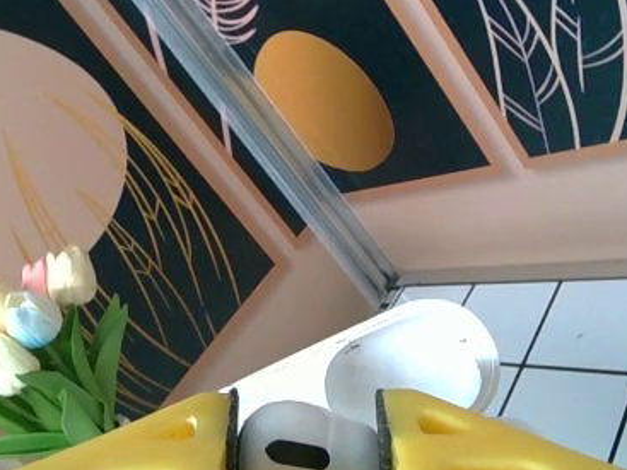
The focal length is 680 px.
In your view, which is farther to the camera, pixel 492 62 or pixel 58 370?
pixel 492 62

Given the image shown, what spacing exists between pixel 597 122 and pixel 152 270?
0.438 m

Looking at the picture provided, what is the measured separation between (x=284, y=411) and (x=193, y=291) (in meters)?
0.639

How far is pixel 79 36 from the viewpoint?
658 millimetres

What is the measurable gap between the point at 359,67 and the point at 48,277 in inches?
13.47

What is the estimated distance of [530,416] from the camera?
542mm

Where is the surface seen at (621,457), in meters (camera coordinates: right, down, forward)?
(0.207, 0.149, 0.470)

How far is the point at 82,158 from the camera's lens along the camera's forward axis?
2.143 feet

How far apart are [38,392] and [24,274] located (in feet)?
0.314

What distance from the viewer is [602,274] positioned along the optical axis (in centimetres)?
61.2

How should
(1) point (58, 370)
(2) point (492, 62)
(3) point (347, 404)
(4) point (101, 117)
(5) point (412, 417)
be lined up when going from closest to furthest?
(5) point (412, 417) < (3) point (347, 404) < (1) point (58, 370) < (2) point (492, 62) < (4) point (101, 117)

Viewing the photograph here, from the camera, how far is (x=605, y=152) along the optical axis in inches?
21.97

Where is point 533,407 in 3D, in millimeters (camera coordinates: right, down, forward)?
(173, 135, 545)

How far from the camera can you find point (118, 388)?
66.0cm

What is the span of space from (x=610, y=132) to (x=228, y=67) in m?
0.399

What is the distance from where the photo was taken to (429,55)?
586 millimetres

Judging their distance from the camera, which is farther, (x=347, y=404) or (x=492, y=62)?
(x=492, y=62)

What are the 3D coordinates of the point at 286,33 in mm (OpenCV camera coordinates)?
(-28, -203, 665)

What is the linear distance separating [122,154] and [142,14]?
156mm

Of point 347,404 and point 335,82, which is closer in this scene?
point 347,404

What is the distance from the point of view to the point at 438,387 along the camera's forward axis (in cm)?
11.7

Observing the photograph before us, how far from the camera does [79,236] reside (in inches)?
25.42

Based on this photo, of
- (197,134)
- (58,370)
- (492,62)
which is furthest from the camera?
(197,134)
